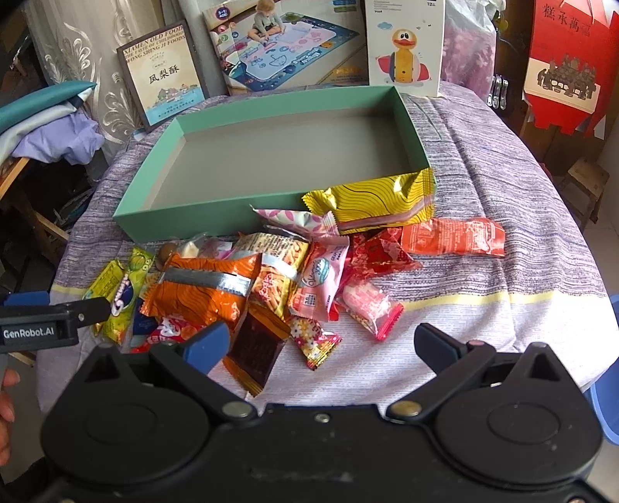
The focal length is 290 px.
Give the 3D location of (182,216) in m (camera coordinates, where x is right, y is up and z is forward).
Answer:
(-0.154, 0.044, 0.293)

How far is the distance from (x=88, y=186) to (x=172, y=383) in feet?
3.760

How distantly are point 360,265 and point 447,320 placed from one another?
93 millimetres

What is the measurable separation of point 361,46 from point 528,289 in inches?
20.57

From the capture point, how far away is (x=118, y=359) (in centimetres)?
6.6

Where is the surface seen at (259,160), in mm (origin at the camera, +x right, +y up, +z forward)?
(-87, 135, 388)

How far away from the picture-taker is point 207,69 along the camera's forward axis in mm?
513

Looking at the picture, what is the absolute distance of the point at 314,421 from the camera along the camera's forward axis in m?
0.053

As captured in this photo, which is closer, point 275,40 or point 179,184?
point 179,184

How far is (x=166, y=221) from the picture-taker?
30.0 centimetres

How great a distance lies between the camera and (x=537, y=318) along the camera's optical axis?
0.710 feet

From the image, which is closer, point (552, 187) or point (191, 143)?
point (552, 187)

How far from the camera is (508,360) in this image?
0.236 feet

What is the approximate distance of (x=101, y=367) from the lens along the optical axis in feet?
0.210

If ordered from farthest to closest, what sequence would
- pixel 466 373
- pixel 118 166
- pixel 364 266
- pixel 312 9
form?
pixel 118 166
pixel 312 9
pixel 364 266
pixel 466 373

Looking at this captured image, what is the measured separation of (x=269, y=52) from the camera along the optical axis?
18.63 inches

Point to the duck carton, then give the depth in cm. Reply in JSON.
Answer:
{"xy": [404, 43], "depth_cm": 39.1}

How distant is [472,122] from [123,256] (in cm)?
59.7
